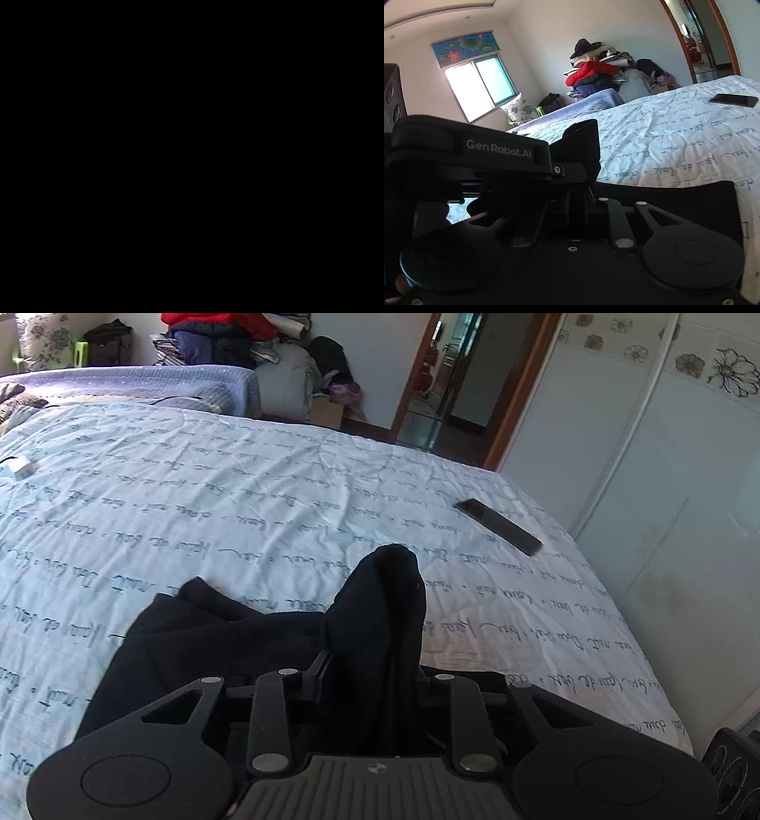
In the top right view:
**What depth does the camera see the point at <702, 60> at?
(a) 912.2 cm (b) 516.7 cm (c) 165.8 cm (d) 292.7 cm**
d

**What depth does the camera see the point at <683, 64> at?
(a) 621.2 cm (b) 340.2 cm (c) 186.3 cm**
c

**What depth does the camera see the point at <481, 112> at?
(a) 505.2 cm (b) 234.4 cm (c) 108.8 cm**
b

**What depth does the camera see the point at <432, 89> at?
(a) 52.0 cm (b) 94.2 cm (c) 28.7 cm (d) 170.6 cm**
d

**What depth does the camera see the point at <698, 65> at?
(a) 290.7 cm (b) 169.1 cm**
a

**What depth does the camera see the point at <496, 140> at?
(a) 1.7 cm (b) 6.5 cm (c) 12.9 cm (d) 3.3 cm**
b

